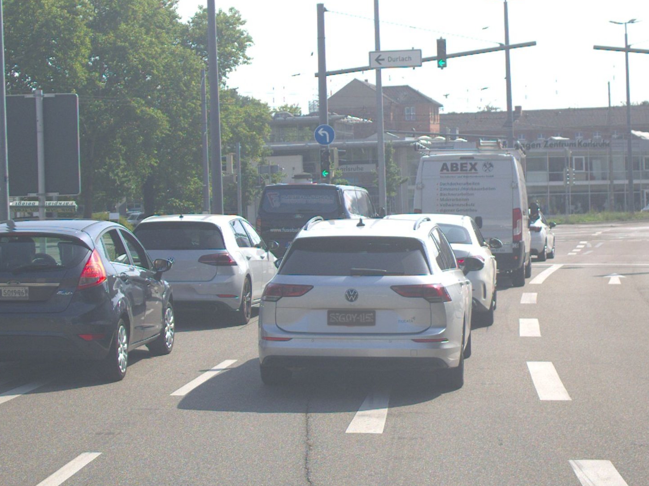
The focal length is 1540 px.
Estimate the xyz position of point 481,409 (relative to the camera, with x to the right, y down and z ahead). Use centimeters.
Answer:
(120, 126, 1177)

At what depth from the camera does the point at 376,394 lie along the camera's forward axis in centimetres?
1271

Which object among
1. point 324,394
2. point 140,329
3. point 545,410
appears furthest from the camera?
point 140,329

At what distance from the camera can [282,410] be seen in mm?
11780

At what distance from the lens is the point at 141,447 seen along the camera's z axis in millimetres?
9944

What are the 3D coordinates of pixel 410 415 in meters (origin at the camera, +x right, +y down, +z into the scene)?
(0.65, 1.29, 11.64)

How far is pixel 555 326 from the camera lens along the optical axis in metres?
19.8

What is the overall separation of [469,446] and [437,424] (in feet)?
3.67

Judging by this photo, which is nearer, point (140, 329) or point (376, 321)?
point (376, 321)

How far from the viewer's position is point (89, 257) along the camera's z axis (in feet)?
45.0

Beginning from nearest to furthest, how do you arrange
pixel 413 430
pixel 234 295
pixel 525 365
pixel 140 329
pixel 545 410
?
pixel 413 430
pixel 545 410
pixel 140 329
pixel 525 365
pixel 234 295

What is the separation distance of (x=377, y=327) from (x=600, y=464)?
3.26 metres

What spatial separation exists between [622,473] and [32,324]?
5.96m

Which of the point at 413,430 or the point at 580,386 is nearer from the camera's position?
the point at 413,430

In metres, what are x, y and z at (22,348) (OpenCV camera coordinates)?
(-2.59, 0.90, 13.14)

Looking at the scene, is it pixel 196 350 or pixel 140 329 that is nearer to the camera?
pixel 140 329

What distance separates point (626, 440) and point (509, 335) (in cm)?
815

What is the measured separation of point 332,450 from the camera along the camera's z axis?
9892 millimetres

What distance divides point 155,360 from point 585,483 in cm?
764

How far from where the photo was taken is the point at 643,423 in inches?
439

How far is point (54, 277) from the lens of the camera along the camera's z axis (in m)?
13.1

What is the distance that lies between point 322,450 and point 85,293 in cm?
395

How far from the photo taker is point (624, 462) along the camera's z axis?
958cm
